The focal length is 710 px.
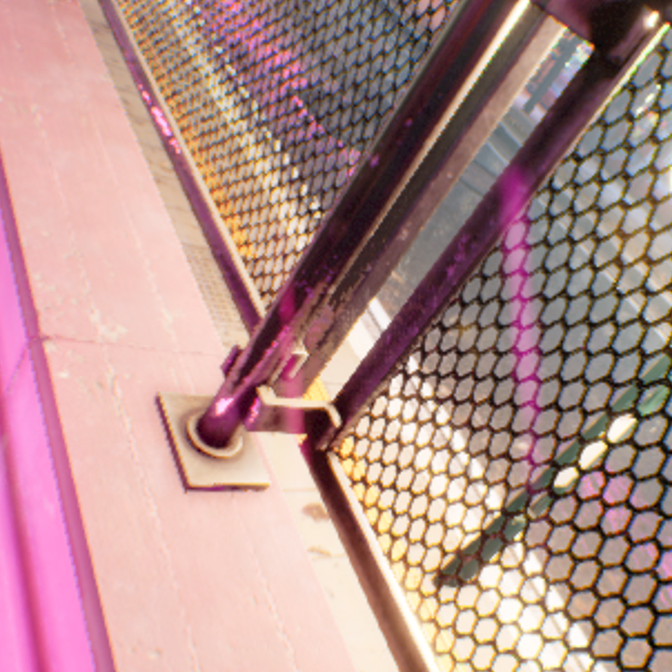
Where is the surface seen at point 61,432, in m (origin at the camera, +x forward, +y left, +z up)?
(1.46, 0.54, -0.20)

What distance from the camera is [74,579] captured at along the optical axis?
1277mm

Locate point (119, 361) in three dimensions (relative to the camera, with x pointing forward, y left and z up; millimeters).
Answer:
(1691, 494, -64)

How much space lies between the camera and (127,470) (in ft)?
4.82

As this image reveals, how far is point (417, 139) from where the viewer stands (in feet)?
3.85

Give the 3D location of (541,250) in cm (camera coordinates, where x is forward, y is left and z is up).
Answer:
(869, -258, 104)

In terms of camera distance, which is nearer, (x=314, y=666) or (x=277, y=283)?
(x=314, y=666)

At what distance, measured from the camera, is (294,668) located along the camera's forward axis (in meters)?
1.31

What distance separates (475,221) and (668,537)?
464 centimetres

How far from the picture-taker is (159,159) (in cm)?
477

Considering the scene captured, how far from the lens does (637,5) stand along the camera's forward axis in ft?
3.48

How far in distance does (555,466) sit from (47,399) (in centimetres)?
103

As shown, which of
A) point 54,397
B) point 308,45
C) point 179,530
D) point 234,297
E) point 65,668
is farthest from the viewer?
point 308,45

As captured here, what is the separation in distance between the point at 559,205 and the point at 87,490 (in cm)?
1052

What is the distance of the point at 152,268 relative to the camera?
203 cm

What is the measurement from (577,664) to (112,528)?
3.05m

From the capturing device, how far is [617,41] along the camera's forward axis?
1081 mm

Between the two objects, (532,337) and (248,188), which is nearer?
(248,188)

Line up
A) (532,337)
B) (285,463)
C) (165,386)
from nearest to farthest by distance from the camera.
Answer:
1. (165,386)
2. (285,463)
3. (532,337)

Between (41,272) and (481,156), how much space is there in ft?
31.5

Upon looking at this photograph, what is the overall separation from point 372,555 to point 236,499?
0.33 metres

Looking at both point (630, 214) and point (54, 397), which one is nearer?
point (54, 397)

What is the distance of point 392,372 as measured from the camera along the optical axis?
145 cm
